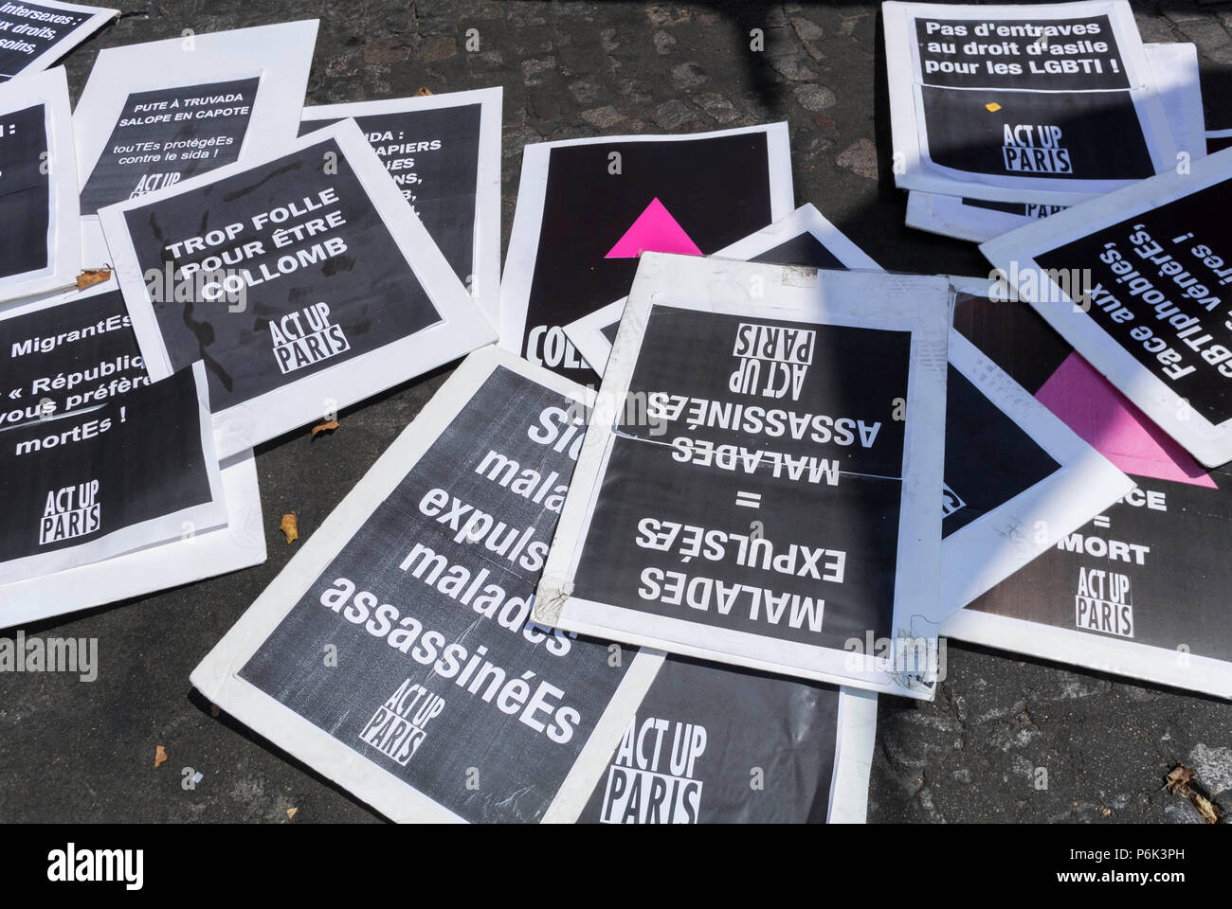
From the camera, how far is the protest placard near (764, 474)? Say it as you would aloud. Four feet
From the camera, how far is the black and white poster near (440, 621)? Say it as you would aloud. Four feet
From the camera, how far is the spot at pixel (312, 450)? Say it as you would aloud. Five feet
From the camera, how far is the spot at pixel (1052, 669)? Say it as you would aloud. Four feet
